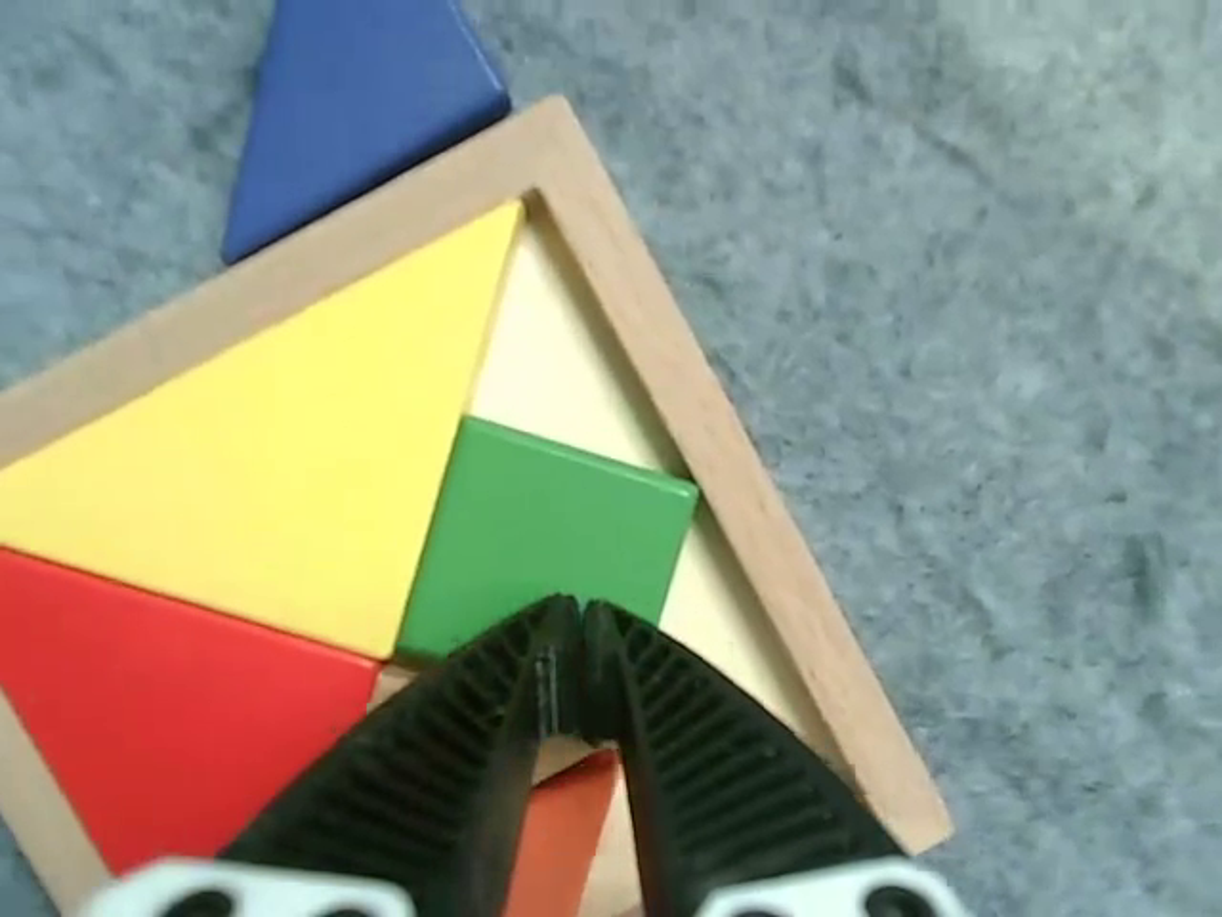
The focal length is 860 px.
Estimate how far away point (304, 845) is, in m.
0.079
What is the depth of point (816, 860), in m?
0.080
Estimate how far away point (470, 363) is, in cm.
12.1
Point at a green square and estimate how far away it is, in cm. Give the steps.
Location: (545, 535)
Endpoints: (429, 533), (663, 603)
Size in the image = sqrt((663 - 429)^2 + (603 - 533)^2) = 244 px
Real size: about 3.5 cm
Depth = focal length * real size / size in the image = 860 * 3.5 / 244 = 12.3 cm
